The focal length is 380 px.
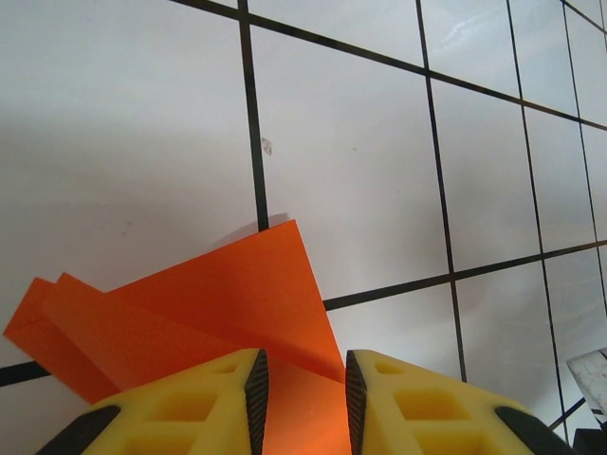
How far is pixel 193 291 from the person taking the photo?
4.13 inches

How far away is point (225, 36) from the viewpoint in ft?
0.393

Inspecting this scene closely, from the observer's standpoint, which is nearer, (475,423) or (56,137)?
(475,423)

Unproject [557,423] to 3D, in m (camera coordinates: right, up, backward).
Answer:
(0.155, -0.117, -0.225)

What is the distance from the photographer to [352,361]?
88mm

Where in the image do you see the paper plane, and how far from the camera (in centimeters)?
[219,302], 10.9 centimeters

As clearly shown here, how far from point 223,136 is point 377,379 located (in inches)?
3.22

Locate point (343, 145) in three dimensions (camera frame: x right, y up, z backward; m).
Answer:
(0.016, 0.033, -0.145)

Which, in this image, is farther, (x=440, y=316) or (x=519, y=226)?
(x=519, y=226)

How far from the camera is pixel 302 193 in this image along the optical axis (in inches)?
5.17

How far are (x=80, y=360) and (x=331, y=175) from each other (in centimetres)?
9.7

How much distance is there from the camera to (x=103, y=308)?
9.2cm

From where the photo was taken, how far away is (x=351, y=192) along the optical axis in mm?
145

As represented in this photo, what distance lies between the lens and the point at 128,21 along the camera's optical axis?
4.04 inches

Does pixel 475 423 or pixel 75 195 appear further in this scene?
pixel 75 195

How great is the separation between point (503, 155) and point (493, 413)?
19.3 centimetres

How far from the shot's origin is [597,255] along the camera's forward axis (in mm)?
293

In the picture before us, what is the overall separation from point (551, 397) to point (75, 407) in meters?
0.253
